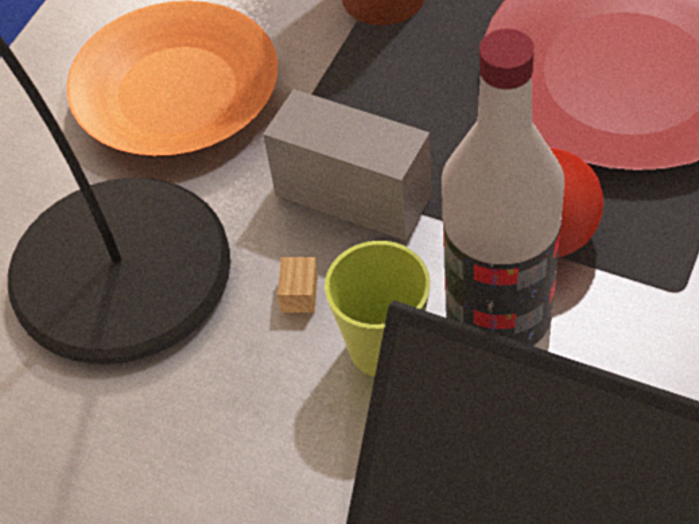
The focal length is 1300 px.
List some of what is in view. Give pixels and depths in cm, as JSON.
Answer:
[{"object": "cup", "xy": [371, 292], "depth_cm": 94.5}, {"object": "bottle", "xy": [503, 205], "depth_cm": 77.3}, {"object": "block", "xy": [298, 284], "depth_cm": 96.9}]

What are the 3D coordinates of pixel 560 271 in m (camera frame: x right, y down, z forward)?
(0.161, 0.007, 0.985)

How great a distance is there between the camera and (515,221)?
77.9 centimetres

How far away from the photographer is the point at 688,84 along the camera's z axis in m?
1.079

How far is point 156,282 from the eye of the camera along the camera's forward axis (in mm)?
986

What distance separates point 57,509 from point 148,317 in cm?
15.4

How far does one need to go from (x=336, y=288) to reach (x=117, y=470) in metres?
0.198

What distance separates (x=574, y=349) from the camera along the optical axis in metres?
0.945

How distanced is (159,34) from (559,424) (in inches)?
22.39

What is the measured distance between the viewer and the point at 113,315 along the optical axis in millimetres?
972

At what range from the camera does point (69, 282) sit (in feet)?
3.257

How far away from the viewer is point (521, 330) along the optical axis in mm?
878

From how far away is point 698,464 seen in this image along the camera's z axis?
28.88 inches

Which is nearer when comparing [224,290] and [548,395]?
[548,395]

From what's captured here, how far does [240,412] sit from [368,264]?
0.460 feet

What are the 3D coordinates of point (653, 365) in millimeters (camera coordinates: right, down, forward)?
(220, 75, 931)
